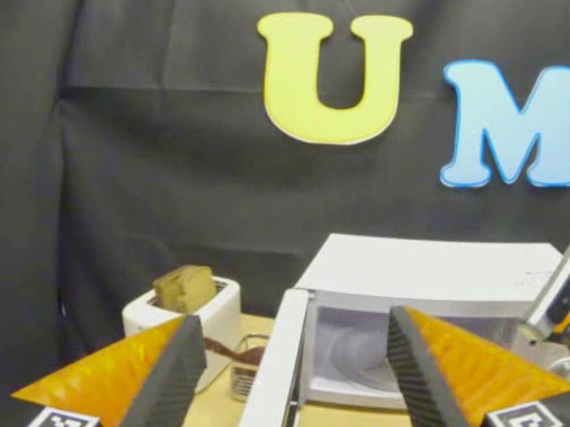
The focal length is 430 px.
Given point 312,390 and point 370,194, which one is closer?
point 312,390

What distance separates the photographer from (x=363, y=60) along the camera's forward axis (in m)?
0.865

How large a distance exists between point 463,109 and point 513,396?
0.884 m

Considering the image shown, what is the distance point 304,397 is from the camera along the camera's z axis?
652 mm

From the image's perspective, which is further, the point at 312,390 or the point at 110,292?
the point at 110,292

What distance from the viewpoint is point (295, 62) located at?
34.54 inches

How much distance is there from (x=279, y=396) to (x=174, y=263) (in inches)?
27.34

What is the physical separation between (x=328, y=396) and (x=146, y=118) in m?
0.773

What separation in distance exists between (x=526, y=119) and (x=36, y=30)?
1.196m

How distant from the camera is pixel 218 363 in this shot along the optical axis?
691mm

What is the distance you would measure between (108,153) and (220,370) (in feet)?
2.041

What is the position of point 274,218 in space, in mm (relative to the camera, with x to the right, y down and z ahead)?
(-23, 13, 934)

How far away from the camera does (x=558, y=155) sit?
0.828 metres

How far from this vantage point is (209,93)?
90.6 centimetres

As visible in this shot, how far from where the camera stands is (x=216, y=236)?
95.5cm

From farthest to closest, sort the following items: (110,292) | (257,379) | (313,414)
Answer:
1. (110,292)
2. (313,414)
3. (257,379)

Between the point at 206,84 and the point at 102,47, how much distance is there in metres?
0.312

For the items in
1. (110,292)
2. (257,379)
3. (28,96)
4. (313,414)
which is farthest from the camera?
(110,292)

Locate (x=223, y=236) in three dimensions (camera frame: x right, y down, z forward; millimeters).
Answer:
(-140, 63, 953)

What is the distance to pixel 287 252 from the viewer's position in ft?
3.092

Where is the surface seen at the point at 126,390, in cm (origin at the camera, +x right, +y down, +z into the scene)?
(-4.6, 6.2, 10.8)

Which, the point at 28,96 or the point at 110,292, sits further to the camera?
the point at 110,292

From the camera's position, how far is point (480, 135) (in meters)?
0.851
